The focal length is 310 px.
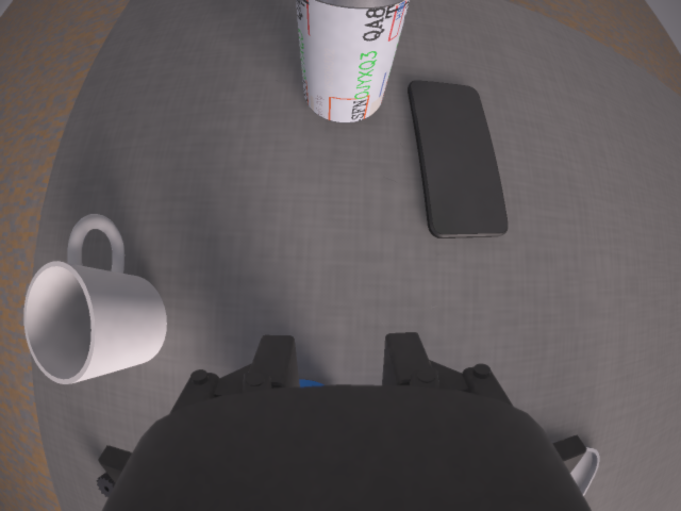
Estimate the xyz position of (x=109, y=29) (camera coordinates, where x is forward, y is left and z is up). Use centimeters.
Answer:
(122.9, 147.7, 144.3)

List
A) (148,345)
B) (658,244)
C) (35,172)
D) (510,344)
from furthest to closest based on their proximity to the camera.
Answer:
(35,172) → (658,244) → (510,344) → (148,345)

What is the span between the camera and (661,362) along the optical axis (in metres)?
0.22

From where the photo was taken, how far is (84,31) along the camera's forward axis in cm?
123.1

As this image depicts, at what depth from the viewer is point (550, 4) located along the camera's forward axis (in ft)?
4.70

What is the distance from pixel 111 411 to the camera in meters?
0.19

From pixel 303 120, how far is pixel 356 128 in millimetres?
43

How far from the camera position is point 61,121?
3.673 ft

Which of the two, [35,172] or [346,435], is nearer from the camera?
[346,435]

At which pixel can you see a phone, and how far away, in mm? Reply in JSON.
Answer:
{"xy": [457, 162], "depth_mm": 227}

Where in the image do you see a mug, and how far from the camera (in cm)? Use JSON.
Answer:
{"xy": [113, 311], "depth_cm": 14.4}

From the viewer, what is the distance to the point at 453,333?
21.6 centimetres

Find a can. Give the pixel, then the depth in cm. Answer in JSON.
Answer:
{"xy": [347, 54], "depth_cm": 15.6}

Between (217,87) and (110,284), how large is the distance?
0.626 ft

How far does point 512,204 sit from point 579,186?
0.10m

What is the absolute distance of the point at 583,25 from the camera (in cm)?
143.2

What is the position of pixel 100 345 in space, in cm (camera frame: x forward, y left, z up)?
(12.8, 12.9, -4.8)

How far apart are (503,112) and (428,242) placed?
0.16m

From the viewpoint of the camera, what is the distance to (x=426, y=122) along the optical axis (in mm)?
231

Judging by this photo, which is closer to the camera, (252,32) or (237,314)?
(237,314)
